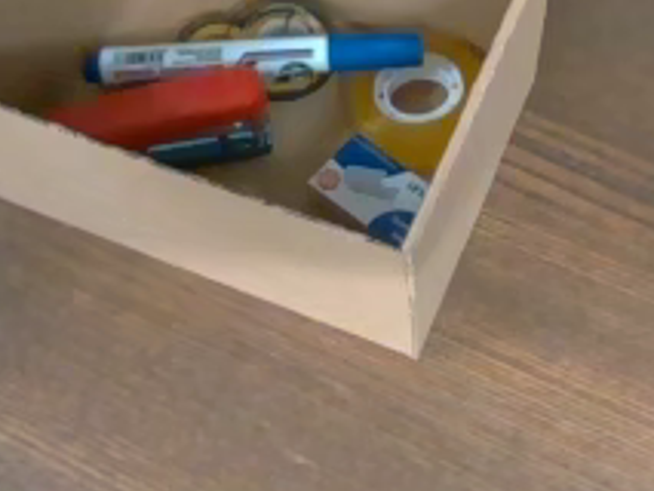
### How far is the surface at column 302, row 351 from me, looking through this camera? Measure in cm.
about 39cm

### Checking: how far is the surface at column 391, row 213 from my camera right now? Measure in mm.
about 387mm

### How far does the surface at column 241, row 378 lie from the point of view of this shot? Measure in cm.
about 39cm

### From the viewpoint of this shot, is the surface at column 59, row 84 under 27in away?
yes

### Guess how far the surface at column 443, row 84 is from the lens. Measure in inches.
about 16in

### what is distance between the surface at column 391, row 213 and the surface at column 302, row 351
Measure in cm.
about 6cm

